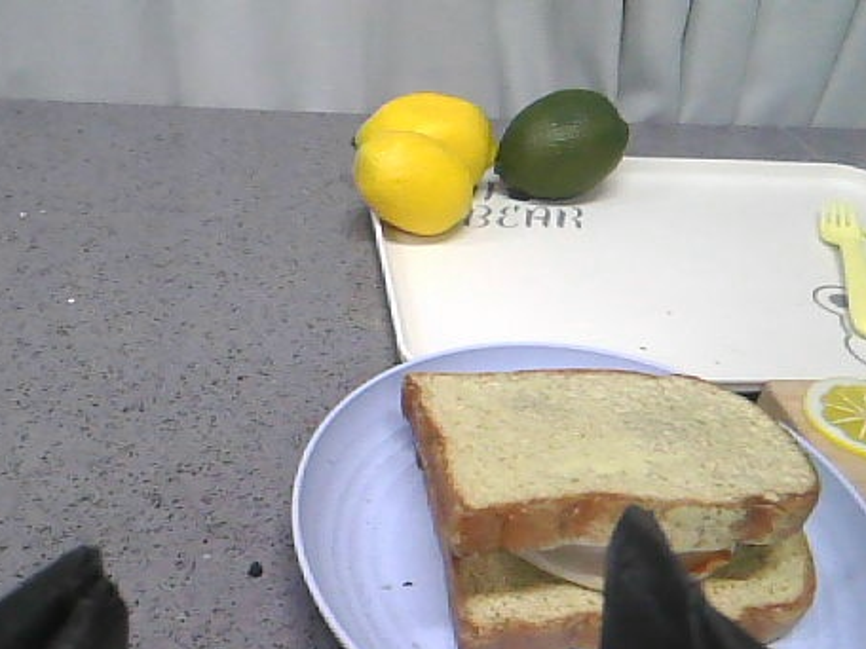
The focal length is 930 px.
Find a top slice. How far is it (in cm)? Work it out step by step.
Location: (536, 456)
Opposite edges: (423, 464), (808, 457)
Apparent size = √((808 − 423)² + (464 − 457)²) = 385 px
Physical size ≈ 14.3 cm
Depth = focal length × physical size / apparent size = 930 × 14.3 / 385 = 34.5 cm
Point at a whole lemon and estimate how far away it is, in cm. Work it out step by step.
Location: (413, 181)
Opposite edges: (356, 153), (468, 210)
Apparent size = √((468 − 356)² + (210 − 153)²) = 126 px
Physical size ≈ 7.5 cm
Depth = focal length × physical size / apparent size = 930 × 7.5 / 126 = 55.4 cm
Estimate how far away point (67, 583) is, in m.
0.096
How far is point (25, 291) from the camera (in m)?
0.498
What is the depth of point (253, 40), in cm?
69.5
